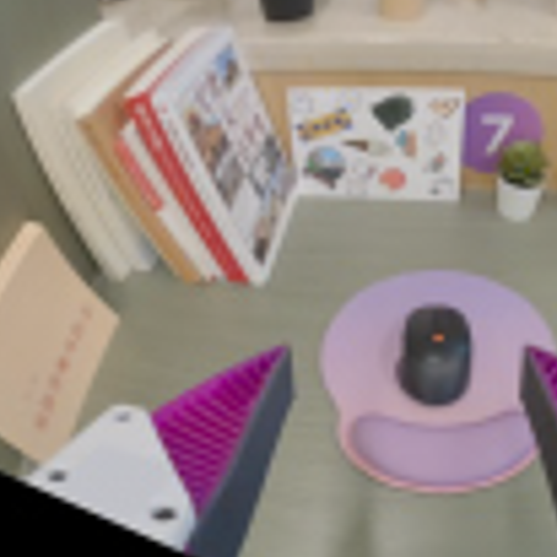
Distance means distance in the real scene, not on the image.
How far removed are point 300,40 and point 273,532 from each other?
0.50 metres

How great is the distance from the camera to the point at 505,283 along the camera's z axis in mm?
480

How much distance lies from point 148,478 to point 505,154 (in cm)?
53.4

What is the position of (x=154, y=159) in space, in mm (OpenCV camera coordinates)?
(-124, -108, 440)

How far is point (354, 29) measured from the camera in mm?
484

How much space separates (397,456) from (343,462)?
51mm

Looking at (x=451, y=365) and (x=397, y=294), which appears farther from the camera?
(x=397, y=294)

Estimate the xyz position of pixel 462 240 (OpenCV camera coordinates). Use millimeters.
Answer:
(217, -41, 532)

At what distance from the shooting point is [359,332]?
0.48 meters

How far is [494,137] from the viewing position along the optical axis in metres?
0.52

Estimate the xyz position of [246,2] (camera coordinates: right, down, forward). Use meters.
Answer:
(-0.067, -0.399, 0.621)

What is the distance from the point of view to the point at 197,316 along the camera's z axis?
53.5 cm

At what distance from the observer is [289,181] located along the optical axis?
614 millimetres

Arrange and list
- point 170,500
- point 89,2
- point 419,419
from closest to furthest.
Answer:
1. point 170,500
2. point 419,419
3. point 89,2

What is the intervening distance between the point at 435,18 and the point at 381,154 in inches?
7.19

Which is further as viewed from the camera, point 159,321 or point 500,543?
point 159,321

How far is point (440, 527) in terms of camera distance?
34.2 centimetres

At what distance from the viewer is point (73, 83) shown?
0.46m

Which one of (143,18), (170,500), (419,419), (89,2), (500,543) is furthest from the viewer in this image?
(143,18)

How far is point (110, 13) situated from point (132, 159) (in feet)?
1.59

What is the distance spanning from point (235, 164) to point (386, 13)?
0.839 ft

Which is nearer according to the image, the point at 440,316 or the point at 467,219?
the point at 440,316

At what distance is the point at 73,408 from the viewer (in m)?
0.47
